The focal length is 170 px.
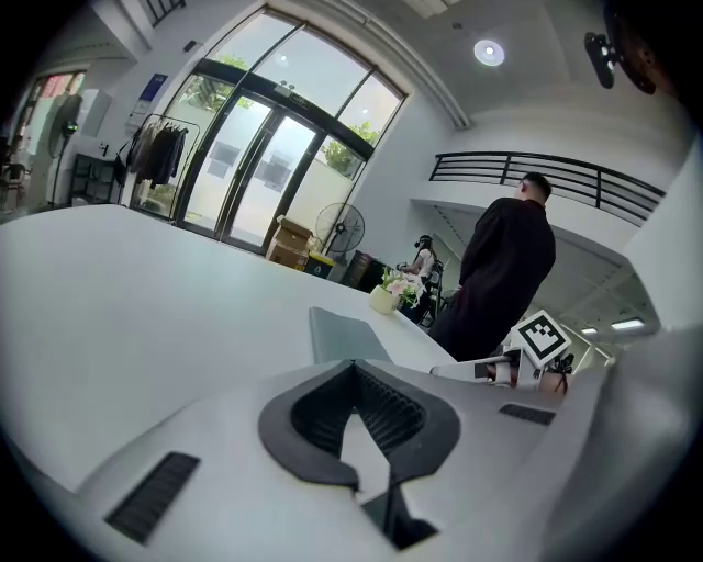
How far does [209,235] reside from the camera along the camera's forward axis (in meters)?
2.075

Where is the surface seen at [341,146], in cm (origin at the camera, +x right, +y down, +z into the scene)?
(-18.4, -231.9, 242.3)

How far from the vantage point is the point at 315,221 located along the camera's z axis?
2807 mm

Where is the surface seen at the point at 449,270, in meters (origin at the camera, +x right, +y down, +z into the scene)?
(3.213, -0.316, 4.995)

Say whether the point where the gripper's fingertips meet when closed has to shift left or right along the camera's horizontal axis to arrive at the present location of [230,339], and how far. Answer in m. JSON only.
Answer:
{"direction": "left", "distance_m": 0.164}

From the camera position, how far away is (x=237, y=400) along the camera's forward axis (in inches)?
4.77

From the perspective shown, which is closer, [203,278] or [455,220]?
[203,278]

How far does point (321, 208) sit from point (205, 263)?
9.025 feet

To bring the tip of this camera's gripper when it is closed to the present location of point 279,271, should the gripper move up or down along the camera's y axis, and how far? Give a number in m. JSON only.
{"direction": "up", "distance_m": 0.079}

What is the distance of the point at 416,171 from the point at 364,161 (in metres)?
1.113

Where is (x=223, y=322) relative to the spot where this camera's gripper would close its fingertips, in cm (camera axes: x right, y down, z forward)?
(-18.9, 0.6, 8.8)

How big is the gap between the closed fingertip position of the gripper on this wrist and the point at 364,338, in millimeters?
222

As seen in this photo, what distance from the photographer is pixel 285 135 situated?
198.7cm

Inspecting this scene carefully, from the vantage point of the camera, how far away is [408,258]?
3765 mm

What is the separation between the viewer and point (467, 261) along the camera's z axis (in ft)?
2.321

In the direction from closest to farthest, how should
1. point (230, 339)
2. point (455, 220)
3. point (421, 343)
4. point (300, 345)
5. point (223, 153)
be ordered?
point (230, 339)
point (300, 345)
point (421, 343)
point (223, 153)
point (455, 220)

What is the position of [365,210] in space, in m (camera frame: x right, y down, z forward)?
(0.240, -1.251, 2.829)

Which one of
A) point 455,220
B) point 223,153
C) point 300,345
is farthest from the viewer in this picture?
point 455,220

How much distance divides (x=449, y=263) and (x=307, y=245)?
4.482 m

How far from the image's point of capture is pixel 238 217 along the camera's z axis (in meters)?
2.221

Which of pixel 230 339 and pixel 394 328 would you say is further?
pixel 394 328

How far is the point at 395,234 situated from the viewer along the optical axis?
331.4 cm

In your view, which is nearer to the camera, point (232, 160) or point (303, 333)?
point (303, 333)

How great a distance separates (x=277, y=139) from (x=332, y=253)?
205.0cm

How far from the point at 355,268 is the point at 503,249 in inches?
88.83

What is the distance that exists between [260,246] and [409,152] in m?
3.265

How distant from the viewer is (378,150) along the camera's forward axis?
249.2 cm
